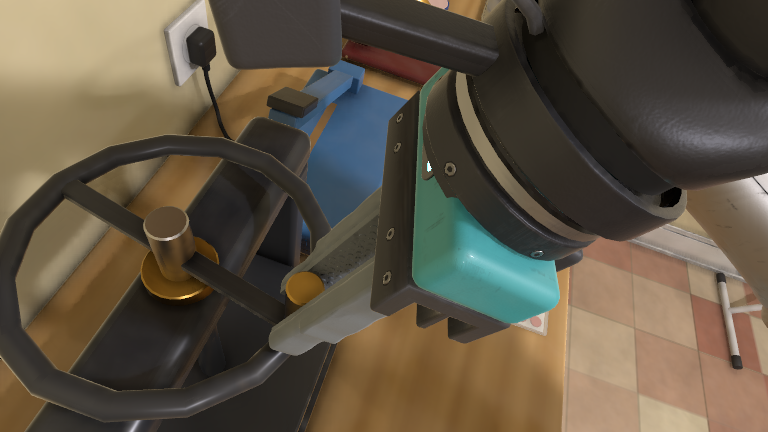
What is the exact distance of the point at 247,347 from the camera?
0.445 meters

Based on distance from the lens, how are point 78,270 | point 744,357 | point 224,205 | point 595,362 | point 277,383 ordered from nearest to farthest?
point 224,205
point 277,383
point 78,270
point 595,362
point 744,357

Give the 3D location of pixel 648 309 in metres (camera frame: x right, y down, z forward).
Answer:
(0.941, 0.333, 1.652)

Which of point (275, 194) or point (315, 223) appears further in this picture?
point (275, 194)

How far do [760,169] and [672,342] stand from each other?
5.943 feet

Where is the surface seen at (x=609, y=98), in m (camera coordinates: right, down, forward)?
(0.044, -0.023, 0.091)

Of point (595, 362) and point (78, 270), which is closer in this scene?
point (78, 270)

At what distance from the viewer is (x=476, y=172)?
4.35 inches

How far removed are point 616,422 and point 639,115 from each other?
1586 mm

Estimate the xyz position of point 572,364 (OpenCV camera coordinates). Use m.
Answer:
(0.597, 0.471, 1.473)

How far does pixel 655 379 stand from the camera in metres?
1.498

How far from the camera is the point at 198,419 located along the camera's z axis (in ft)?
1.318

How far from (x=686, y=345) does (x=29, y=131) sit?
1.871 m

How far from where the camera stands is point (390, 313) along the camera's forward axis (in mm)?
136

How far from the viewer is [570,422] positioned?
1364 millimetres

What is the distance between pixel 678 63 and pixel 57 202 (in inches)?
12.11

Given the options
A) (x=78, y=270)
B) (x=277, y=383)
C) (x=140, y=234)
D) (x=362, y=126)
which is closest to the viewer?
(x=140, y=234)

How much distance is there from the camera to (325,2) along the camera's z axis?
84 millimetres

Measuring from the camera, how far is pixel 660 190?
10.7 cm

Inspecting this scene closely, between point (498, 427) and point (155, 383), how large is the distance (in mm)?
403

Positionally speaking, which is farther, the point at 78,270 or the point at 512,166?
the point at 78,270

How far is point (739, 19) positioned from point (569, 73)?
0.028m

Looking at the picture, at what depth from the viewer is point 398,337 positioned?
566mm
